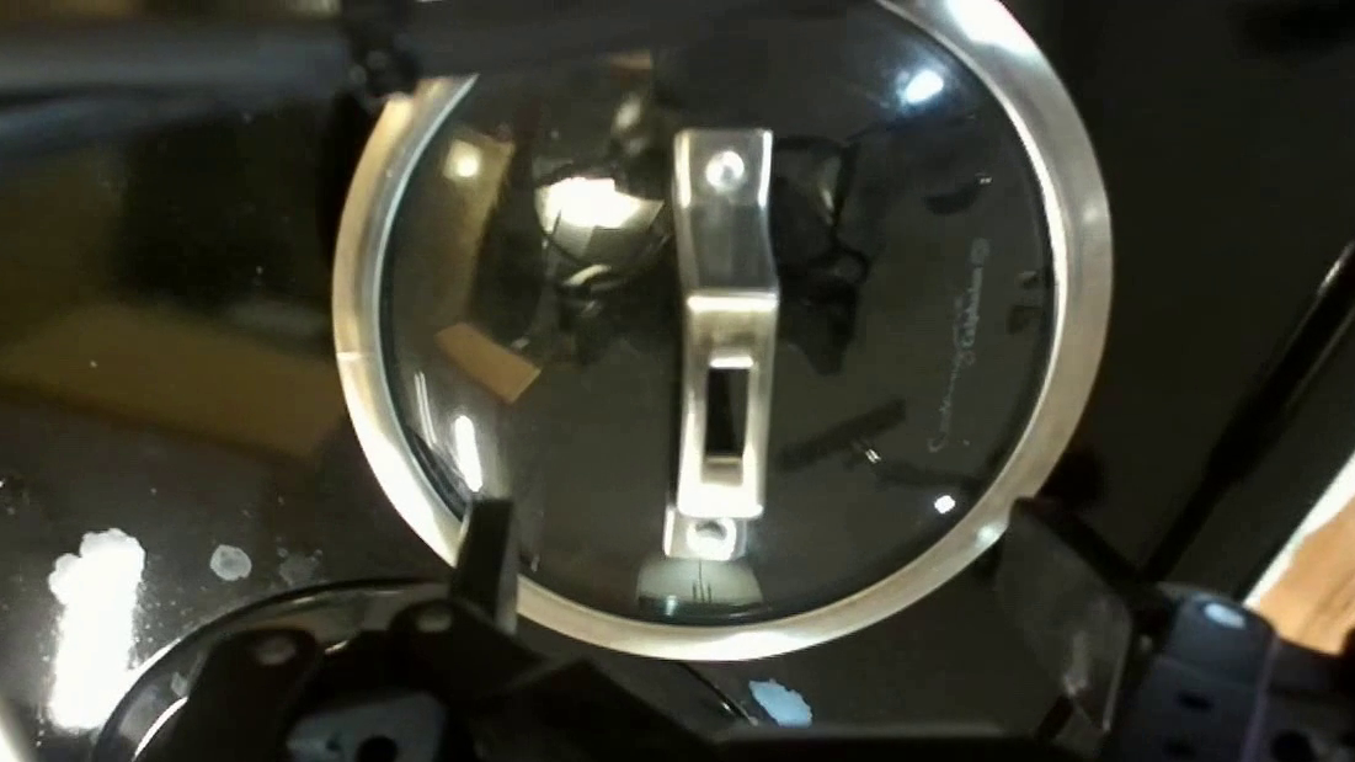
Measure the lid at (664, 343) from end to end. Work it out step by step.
True span ~ 16.1 cm
Endpoints: (388, 396), (1056, 270)
Apparent span = sqrt((1056 - 388)**2 + (396 - 270)**2) = 680 px
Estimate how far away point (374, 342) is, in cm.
21.8
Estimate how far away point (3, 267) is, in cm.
22.0
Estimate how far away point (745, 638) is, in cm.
24.7
